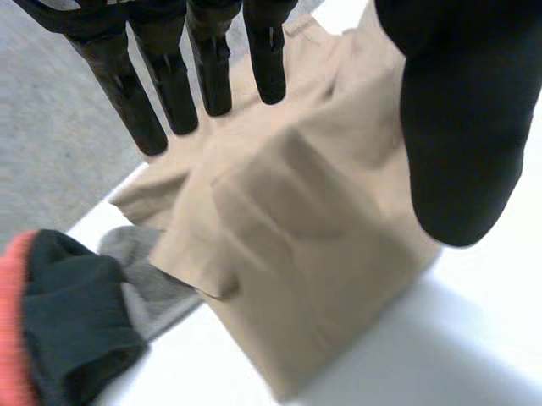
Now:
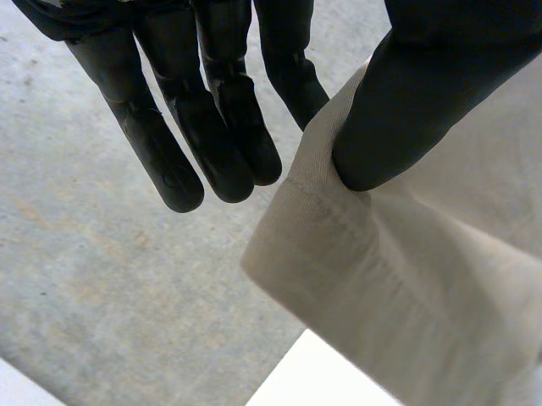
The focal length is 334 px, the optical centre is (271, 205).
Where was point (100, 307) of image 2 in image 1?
out of view
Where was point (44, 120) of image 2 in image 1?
out of view
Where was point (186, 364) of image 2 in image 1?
out of view
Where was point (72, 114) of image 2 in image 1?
out of view
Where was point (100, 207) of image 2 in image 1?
out of view
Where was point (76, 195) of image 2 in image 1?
out of view
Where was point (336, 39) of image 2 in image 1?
out of view
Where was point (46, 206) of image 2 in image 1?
out of view
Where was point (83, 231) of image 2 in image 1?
out of view
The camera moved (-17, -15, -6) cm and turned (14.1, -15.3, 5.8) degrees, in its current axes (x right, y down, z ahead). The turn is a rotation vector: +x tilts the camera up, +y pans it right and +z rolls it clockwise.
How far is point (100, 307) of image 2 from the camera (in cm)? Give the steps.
In image 1: out of view, so can't triangulate
Depth by eye ≈ 66.0 cm
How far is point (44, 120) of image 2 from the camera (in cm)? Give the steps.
In image 1: out of view, so can't triangulate
Depth by eye ≈ 65.0 cm
